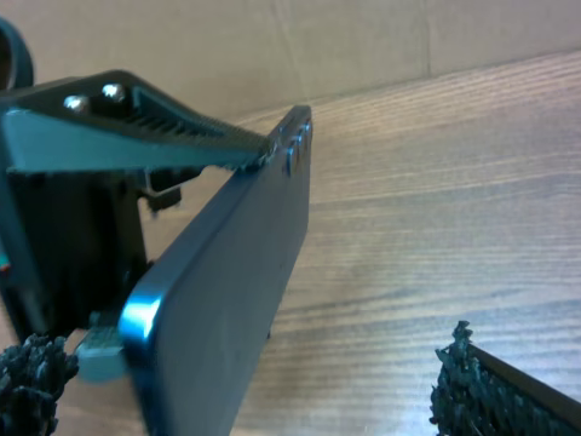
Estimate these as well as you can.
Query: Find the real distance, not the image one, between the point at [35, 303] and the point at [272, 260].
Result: roughly 3.7 inches
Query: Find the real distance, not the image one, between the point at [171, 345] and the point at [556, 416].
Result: roughly 2.6 inches
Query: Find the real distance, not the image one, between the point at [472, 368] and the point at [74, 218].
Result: roughly 5.5 inches
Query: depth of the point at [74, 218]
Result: roughly 5.8 inches
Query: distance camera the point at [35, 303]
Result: roughly 5.6 inches
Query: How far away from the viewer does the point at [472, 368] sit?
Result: roughly 3.4 inches
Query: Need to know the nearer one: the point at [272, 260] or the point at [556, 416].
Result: the point at [556, 416]
